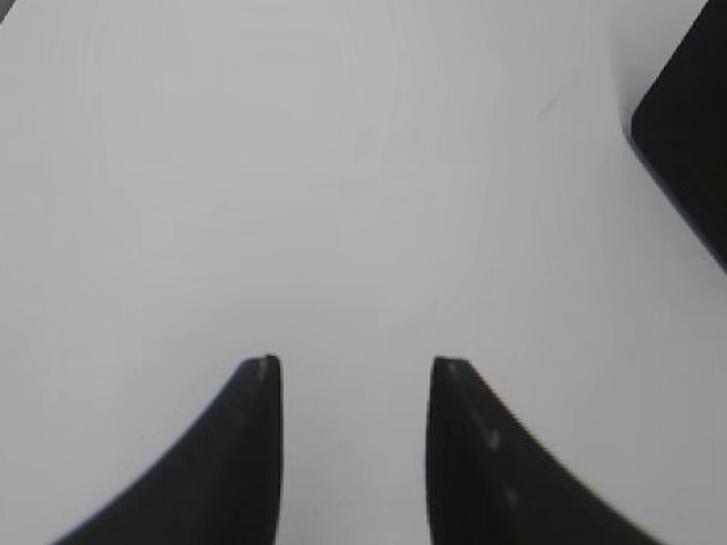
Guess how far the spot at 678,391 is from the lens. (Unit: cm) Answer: 38.0 centimeters
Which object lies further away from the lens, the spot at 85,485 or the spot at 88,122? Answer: The spot at 88,122
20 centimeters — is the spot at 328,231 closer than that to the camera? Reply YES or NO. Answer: NO
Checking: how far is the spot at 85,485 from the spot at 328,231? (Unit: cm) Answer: 18.1 centimeters
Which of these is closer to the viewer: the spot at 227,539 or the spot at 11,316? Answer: The spot at 227,539
